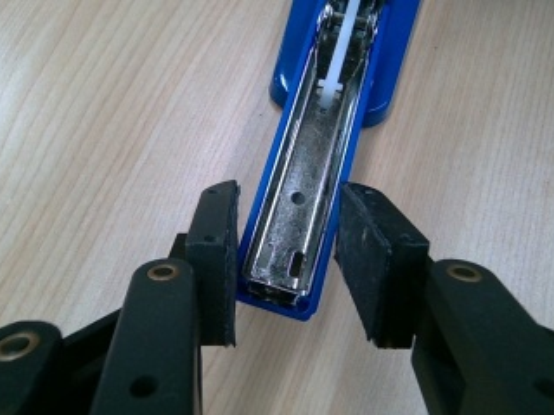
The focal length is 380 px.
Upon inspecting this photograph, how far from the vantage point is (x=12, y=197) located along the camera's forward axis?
0.144 metres

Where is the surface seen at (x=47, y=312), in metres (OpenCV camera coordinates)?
(-0.083, 0.038, 0.130)

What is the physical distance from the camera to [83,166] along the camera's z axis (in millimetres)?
149

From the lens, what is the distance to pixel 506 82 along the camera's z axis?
0.166m

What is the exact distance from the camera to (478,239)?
14.4cm

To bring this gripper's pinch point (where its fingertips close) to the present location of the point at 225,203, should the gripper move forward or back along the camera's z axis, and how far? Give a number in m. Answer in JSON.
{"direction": "back", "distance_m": 0.022}

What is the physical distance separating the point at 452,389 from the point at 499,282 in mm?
21

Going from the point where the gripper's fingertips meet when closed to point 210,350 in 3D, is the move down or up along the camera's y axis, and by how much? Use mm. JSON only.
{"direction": "down", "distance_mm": 48}

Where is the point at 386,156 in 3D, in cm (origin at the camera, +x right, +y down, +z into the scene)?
(4.4, -2.0, 15.4)

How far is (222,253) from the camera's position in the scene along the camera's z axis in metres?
0.075

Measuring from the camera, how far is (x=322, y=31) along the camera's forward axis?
0.137 m

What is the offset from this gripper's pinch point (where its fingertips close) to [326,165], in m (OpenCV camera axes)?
(0.013, -0.015, 0.003)

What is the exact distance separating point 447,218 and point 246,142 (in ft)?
0.272

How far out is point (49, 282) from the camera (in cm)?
13.4

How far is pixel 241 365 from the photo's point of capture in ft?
0.420

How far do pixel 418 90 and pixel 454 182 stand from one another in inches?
1.69

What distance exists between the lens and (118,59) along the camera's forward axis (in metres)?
0.166

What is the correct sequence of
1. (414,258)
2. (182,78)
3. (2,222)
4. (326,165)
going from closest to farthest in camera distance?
1. (414,258)
2. (326,165)
3. (2,222)
4. (182,78)

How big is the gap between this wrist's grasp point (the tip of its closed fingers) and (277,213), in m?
0.006

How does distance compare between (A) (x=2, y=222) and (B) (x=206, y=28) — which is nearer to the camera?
(A) (x=2, y=222)

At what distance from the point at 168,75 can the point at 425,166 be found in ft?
0.378

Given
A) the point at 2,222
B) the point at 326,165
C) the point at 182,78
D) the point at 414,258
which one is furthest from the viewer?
the point at 182,78

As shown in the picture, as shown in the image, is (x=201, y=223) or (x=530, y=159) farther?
(x=530, y=159)

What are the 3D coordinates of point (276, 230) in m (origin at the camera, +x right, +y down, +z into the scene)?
(0.000, 0.007, 0.107)

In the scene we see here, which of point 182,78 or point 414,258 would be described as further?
point 182,78

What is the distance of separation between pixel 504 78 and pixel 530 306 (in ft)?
0.313

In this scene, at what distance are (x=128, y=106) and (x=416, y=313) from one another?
0.455 ft
